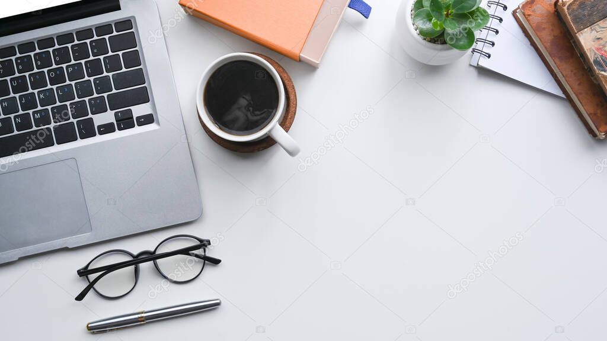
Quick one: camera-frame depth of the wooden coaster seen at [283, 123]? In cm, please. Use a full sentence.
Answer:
The wooden coaster seen at [283, 123] is at a depth of 57.7 cm.
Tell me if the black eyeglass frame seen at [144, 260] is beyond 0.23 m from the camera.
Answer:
Yes.
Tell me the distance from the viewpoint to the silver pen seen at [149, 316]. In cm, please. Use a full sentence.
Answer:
The depth of the silver pen seen at [149, 316] is 58.9 cm.
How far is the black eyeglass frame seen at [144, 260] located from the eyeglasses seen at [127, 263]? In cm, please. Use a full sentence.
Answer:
The Euclidean distance from the black eyeglass frame seen at [144, 260] to the eyeglasses seen at [127, 263] measures 2.1 cm.
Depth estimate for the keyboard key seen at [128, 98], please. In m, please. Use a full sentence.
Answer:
The distance between the lens and the keyboard key seen at [128, 98] is 0.567 m.
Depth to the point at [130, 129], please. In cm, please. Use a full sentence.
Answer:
The distance between the lens and the point at [130, 129] is 57.3 cm.
